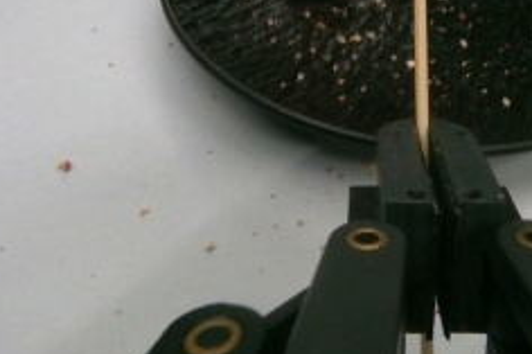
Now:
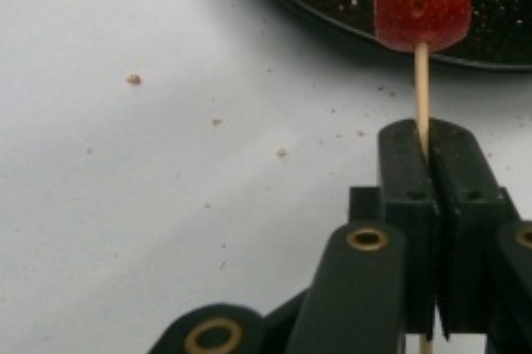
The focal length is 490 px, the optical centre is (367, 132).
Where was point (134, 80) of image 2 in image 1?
[64, 166]
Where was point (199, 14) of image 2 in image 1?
[145, 91]
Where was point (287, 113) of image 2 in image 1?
[222, 201]
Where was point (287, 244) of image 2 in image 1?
out of view
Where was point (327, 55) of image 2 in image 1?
[275, 132]
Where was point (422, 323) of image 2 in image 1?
on the gripper
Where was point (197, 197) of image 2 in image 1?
[109, 301]
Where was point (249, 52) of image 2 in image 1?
[191, 132]
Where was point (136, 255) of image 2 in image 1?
out of view
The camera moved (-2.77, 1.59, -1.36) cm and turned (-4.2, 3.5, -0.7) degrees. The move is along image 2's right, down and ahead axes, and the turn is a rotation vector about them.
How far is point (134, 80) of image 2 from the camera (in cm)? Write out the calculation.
Same point in image 1: (64, 166)
Lens distortion: small
Without the rotation = (64, 166) rotated by (4.2, -3.5, 0.7) degrees = (21, 127)
Disparity in x = 21 − 134 = -113 px
Pixels from centre = 21 − 367 = -346 px
Depth = (focal length × move right − pixels from centre × move ahead) ÷ disparity = (490 × (-2.77) − (-346) × (-1.36)) ÷ (-113) = (-1357.3 − 470.56) ÷ (-113) = -1827.86 ÷ (-113) = 16.2 cm
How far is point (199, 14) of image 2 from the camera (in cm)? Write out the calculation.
Same point in image 1: (145, 91)
Lens distortion: small
Without the rotation = (145, 91) rotated by (4.2, -3.5, 0.7) degrees = (106, 50)
Disparity in x = 106 − 199 = -93 px
Pixels from centre = 106 − 367 = -261 px
Depth = (focal length × move right − pixels from centre × move ahead) ÷ disparity = (490 × (-2.77) − (-261) × (-1.36)) ÷ (-93) = (-1357.3 − 354.96) ÷ (-93) = -1712.26 ÷ (-93) = 18.4 cm
